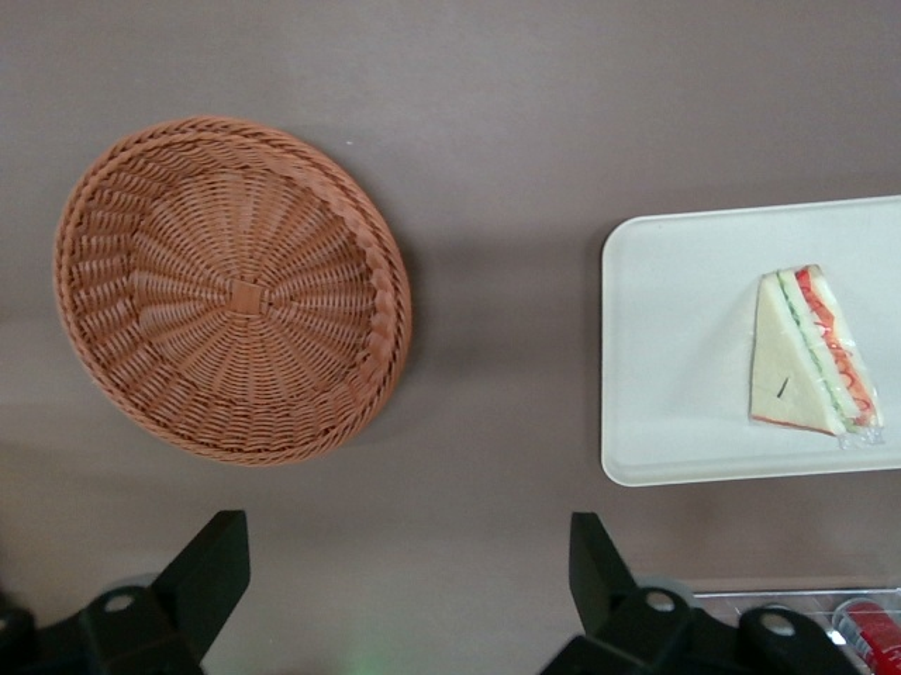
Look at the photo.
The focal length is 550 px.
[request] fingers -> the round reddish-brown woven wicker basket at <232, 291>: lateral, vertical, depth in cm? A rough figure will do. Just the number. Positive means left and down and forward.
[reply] (18, -5, 33)
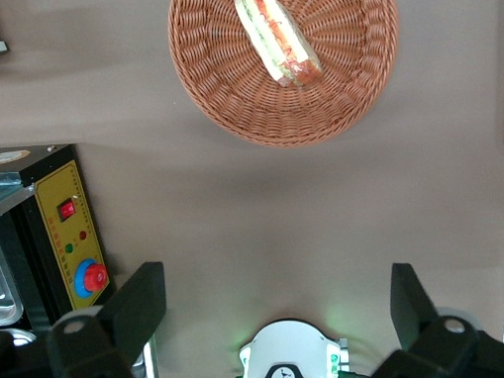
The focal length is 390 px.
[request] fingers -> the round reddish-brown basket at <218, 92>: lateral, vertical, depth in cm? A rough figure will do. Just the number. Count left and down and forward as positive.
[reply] (11, -6, 39)
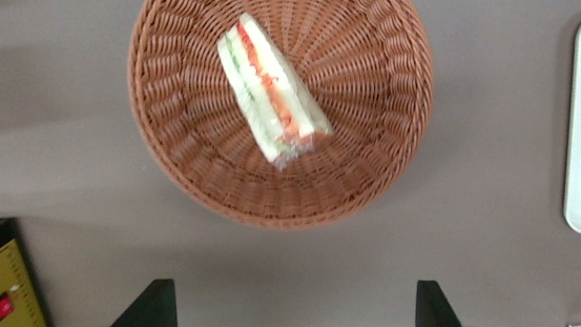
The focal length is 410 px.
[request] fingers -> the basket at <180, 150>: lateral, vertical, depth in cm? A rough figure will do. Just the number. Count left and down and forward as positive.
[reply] (14, -1, 27)
